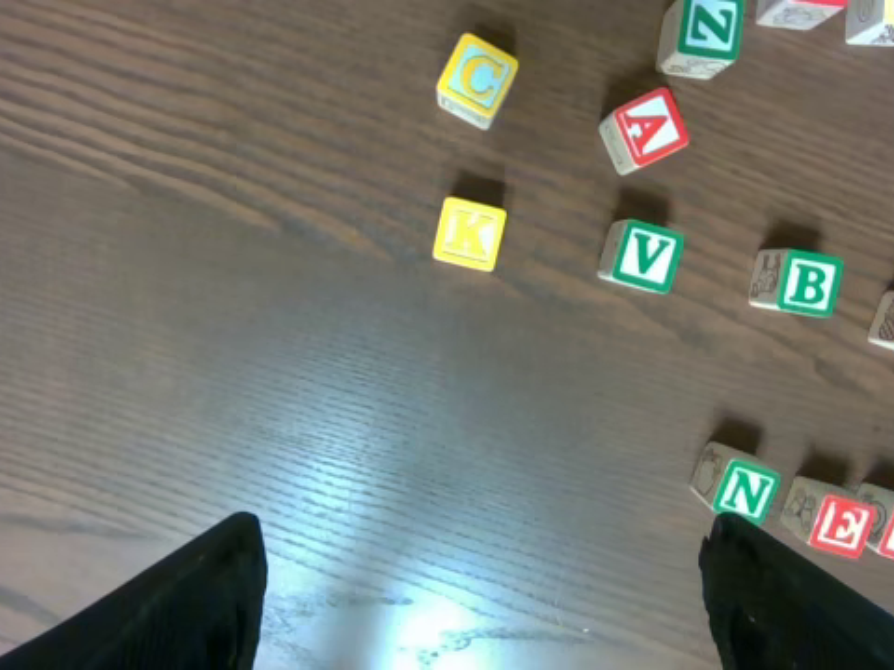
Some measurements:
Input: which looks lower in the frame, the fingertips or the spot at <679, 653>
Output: the spot at <679, 653>
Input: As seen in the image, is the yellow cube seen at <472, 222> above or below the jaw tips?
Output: above
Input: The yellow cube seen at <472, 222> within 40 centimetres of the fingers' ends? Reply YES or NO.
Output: YES
